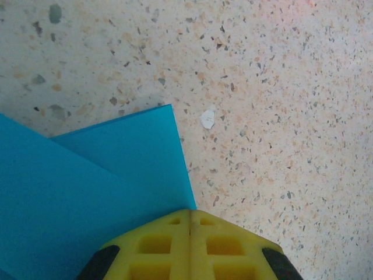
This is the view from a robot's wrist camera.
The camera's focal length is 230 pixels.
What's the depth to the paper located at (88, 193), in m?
The paper located at (88, 193) sits about 0.070 m away.
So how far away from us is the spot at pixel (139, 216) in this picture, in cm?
7.9 cm from the camera.
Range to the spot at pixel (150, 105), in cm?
Estimated at 8.4 cm.
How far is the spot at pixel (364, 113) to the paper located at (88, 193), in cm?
approx 20.3 cm
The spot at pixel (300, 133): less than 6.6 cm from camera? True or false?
False.
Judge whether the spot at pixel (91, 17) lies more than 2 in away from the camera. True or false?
True.
